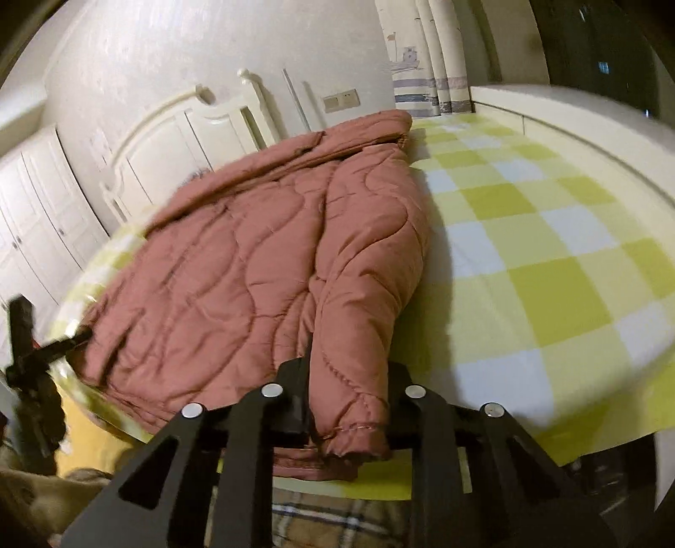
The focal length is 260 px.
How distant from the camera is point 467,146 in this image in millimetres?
285

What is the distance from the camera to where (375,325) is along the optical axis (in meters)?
0.10

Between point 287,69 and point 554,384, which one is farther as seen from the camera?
point 287,69

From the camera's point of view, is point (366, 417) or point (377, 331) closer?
point (366, 417)

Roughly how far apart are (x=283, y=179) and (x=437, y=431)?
0.33 m

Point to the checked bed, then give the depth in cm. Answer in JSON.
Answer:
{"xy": [548, 253], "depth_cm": 12.4}

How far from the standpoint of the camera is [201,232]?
11.87 inches

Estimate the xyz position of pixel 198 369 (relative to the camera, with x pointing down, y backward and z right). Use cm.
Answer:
(5.4, -13.3, -8.4)

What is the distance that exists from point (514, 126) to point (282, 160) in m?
0.38

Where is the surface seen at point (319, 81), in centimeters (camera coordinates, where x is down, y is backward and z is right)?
(-91.8, -97.4, -9.6)

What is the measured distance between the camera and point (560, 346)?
0.09m

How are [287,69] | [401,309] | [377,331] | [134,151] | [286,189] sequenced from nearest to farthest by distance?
1. [377,331]
2. [401,309]
3. [286,189]
4. [287,69]
5. [134,151]

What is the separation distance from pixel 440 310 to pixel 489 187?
0.14m

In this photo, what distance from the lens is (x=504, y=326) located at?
0.346 feet

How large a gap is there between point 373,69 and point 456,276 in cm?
122.7

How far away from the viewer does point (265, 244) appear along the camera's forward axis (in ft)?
0.69

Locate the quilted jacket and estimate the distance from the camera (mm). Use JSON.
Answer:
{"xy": [270, 261], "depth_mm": 187}

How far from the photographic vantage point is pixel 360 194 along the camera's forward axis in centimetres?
20.4

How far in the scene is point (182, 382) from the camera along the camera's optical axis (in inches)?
5.07
